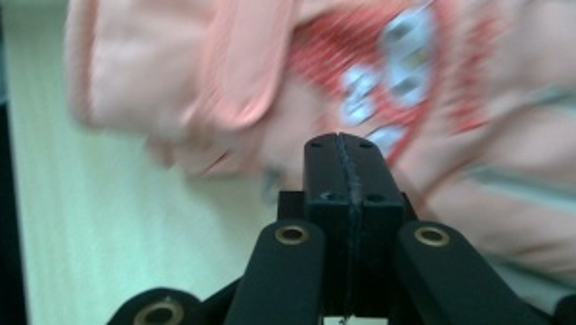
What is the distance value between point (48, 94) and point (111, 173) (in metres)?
0.08

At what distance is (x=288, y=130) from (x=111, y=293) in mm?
103

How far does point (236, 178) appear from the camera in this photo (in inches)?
7.77

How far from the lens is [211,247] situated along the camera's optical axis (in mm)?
182

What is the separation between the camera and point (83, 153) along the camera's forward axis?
8.75 inches

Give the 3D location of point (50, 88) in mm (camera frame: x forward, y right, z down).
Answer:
(254, -145, -45)

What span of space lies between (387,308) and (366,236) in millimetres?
15

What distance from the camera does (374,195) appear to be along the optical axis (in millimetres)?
73

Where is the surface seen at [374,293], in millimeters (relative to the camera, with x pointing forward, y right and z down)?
(77, 16, 24)

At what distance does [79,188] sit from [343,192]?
7.02 inches

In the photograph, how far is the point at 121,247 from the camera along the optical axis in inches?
7.49

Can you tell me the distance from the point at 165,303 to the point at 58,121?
217mm

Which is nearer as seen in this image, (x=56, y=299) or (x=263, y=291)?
(x=263, y=291)

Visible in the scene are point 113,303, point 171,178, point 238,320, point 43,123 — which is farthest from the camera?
point 43,123

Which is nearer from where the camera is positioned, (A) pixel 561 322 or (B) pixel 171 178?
(A) pixel 561 322

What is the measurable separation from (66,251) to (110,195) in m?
0.03

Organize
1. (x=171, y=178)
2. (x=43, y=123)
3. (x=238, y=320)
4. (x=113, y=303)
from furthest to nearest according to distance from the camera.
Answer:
1. (x=43, y=123)
2. (x=171, y=178)
3. (x=113, y=303)
4. (x=238, y=320)

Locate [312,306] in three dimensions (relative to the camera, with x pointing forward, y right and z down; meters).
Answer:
(0.053, 0.003, 0.018)

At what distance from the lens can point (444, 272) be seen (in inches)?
2.30

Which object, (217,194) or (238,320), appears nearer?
(238,320)

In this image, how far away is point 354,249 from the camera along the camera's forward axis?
0.243 feet

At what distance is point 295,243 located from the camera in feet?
0.22

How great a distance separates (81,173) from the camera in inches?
8.48
